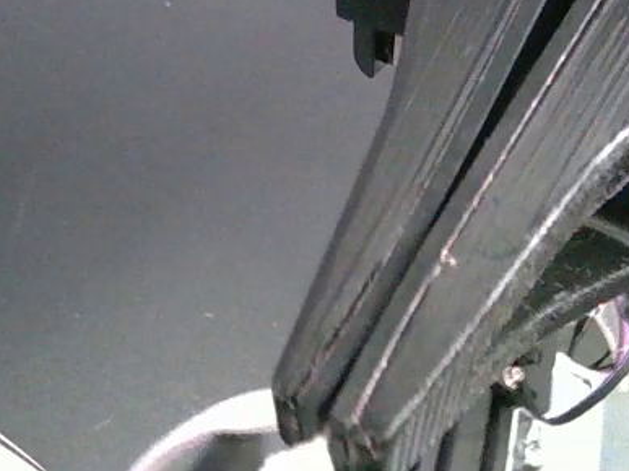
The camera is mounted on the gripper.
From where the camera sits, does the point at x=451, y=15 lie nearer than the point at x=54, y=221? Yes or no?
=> Yes
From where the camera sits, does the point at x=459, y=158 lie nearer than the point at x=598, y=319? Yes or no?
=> Yes
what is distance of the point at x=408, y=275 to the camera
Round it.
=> 7 cm
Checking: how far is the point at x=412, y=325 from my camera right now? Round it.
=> 7 cm
